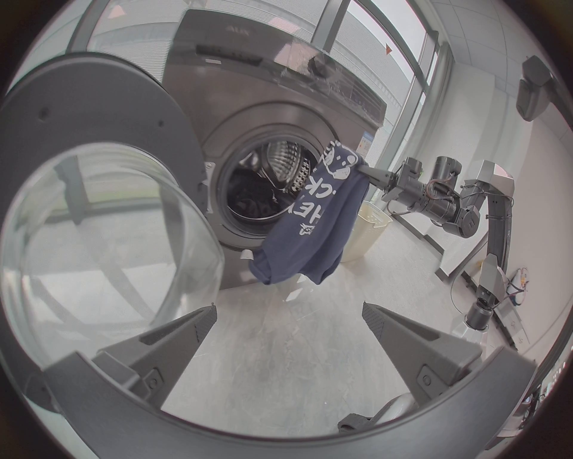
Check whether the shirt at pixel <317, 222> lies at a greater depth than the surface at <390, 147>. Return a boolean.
false
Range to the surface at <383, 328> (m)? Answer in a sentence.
The z-distance from the camera to the surface at <383, 328> is 0.070 metres.
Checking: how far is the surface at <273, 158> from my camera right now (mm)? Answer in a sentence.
The depth of the surface at <273, 158> is 652 millimetres.
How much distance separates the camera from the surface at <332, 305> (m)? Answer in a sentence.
In camera coordinates, the surface at <332, 305> has a depth of 0.715 metres.
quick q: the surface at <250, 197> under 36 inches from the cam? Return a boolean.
true
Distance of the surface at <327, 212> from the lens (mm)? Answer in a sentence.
In this image, the depth of the surface at <327, 212> is roughly 328 millimetres.
